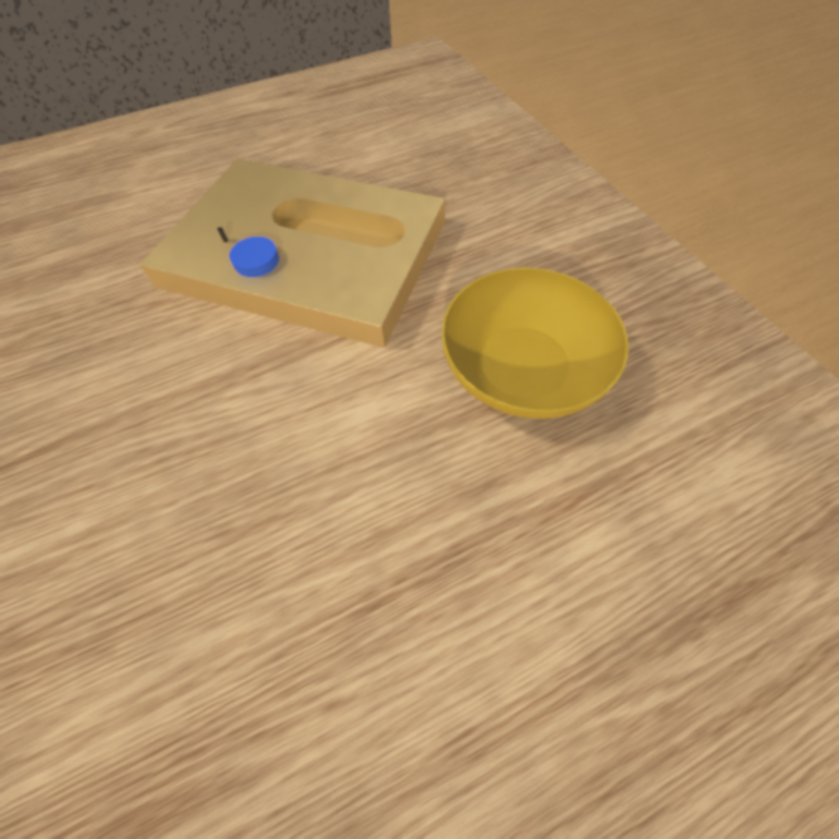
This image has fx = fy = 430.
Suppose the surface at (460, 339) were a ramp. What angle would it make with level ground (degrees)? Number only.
40
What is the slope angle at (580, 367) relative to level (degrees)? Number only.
29
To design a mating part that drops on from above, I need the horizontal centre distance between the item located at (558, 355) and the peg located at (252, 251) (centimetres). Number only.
21.9
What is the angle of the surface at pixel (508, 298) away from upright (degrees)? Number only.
46
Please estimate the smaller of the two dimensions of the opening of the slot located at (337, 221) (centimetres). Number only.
3.9
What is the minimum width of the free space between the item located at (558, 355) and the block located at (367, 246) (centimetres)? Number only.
4.2
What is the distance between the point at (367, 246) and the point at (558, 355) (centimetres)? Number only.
17.0
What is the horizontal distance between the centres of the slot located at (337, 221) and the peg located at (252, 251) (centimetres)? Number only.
7.4
